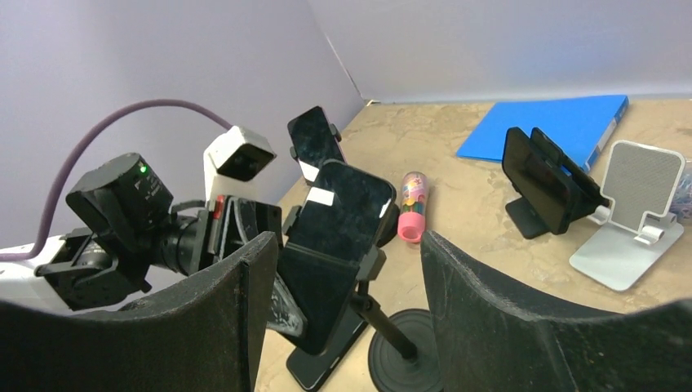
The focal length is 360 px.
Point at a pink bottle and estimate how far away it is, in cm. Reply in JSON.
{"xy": [414, 187], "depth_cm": 59.9}
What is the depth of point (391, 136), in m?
0.827
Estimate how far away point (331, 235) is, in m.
0.275
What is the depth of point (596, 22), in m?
0.524
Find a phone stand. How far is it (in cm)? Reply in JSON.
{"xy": [640, 230], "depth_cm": 37.2}
